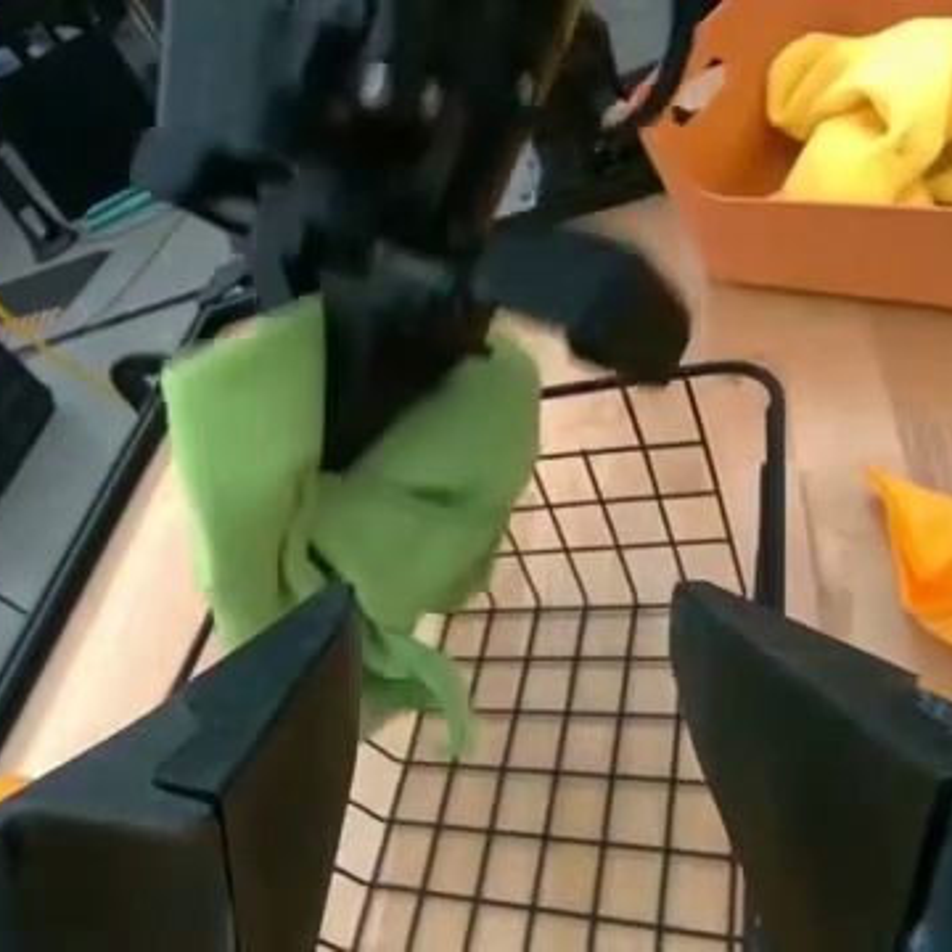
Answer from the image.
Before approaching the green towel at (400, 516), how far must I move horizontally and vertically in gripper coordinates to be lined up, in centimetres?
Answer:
Left: 1.9 cm, down: 3.2 cm
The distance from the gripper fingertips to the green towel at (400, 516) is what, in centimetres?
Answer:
Around 12.5 cm
